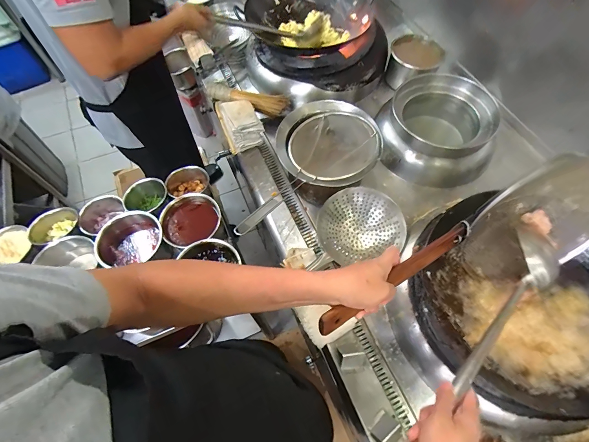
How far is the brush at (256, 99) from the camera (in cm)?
105.8
